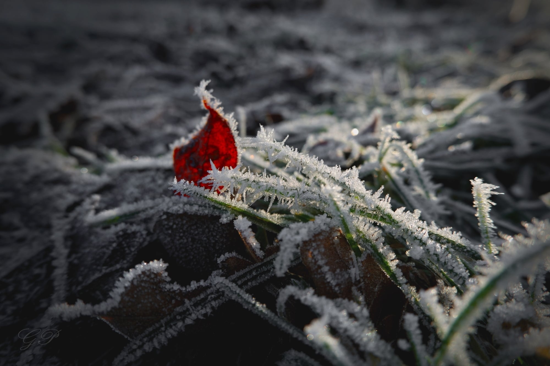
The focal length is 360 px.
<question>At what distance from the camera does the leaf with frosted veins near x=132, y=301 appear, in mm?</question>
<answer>Close to 86 mm.</answer>
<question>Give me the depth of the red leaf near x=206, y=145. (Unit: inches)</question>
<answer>Approximately 4.1 in.</answer>
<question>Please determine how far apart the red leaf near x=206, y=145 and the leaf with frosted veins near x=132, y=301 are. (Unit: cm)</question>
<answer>4.7 cm or so.</answer>
